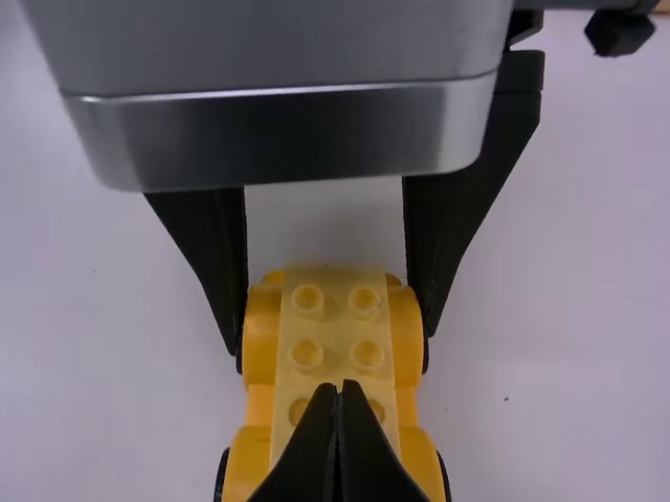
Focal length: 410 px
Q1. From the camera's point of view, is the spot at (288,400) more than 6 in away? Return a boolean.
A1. False

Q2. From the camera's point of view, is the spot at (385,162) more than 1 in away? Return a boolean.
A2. True

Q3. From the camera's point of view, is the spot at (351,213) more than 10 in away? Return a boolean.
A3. False

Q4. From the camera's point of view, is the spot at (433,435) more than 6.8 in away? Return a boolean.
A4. False

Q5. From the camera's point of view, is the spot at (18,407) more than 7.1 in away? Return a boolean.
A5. False

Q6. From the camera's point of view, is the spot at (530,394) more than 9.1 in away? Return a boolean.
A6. False

